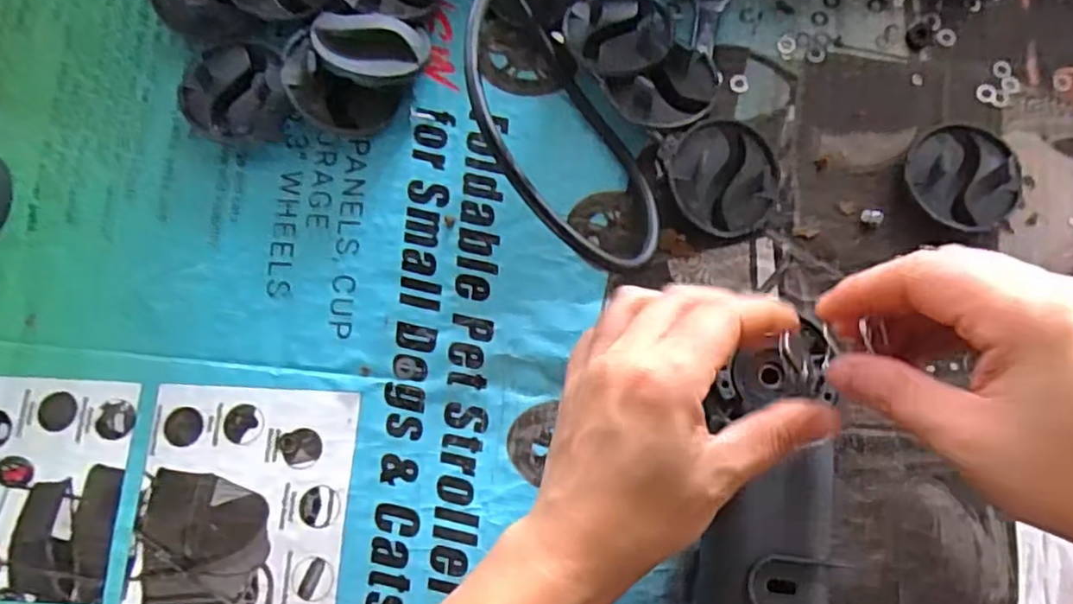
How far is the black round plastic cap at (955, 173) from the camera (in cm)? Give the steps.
Edges: (902, 180), (1023, 180)
True size ≈ 6.1 cm
Size in pixels = 1023 - 902 = 121 px
Focal length ≈ 660 px
Depth = focal length · true size / size in pixels = 660 · 6.1 / 121 = 33.3 cm
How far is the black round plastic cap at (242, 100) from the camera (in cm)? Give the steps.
Edges: (177, 100), (289, 100)
True size ≈ 5.7 cm
Size in pixels = 289 - 177 = 112 px
Depth = focal length · true size / size in pixels = 660 · 5.7 / 112 = 33.6 cm
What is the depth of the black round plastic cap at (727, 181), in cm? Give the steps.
Edges: (662, 175), (781, 175)
True size ≈ 6.0 cm
Size in pixels = 781 - 662 = 119 px
Depth = focal length · true size / size in pixels = 660 · 6.0 / 119 = 33.3 cm
